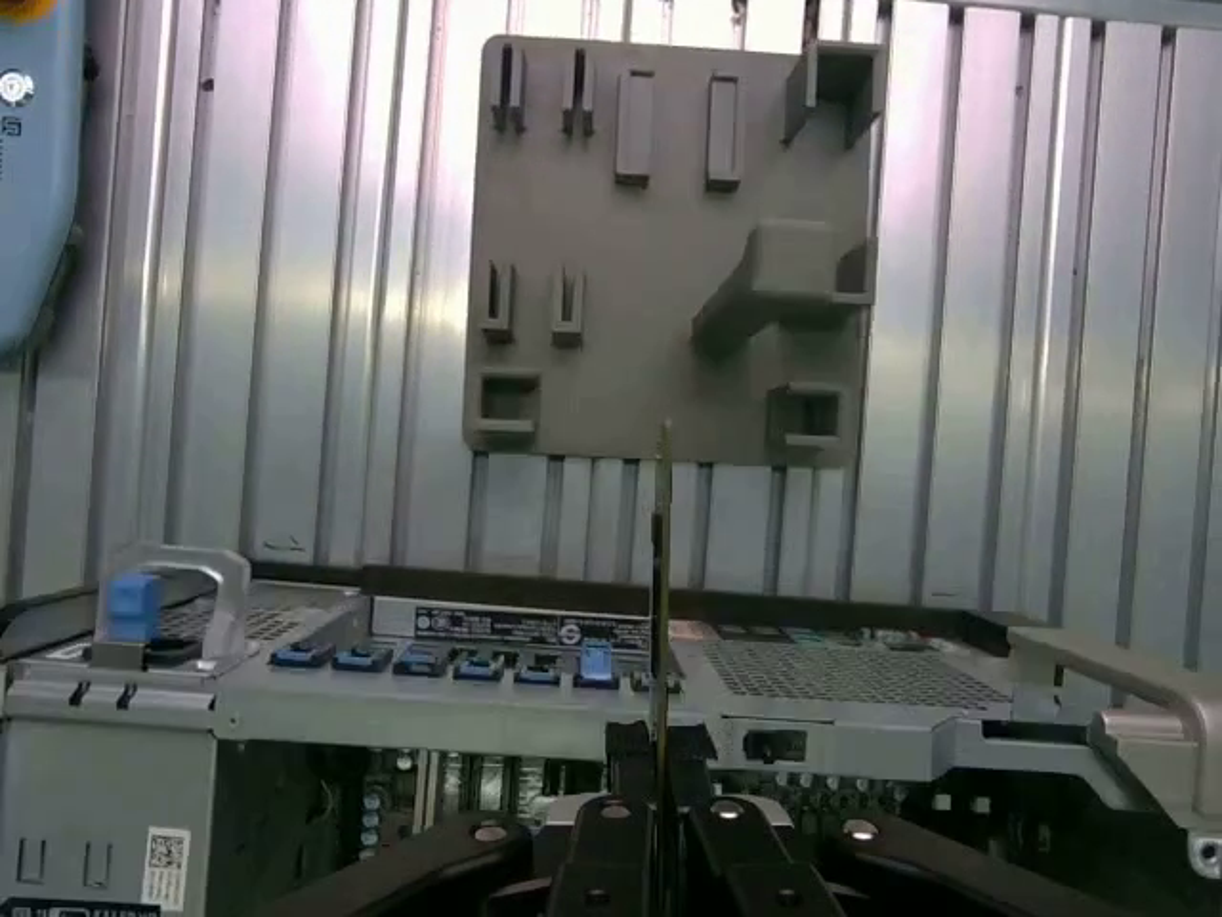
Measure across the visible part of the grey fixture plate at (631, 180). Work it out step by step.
Actual span ≈ 19.9 cm
Edge pixels: (474, 238), (872, 257)
Apparent span = √((872 - 474)² + (257 - 238)²) = 398 px
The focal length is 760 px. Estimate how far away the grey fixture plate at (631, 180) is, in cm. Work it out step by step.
Distance from the camera = focal length × actual span / apparent span = 760 × 19.9 / 398 = 38.0 cm
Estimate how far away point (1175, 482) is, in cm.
41.0
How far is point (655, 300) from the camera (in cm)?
39.3
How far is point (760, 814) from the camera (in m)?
0.11
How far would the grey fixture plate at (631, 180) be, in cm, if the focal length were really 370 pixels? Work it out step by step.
Distance from the camera = focal length × actual span / apparent span = 370 × 19.9 / 398 = 18.5 cm
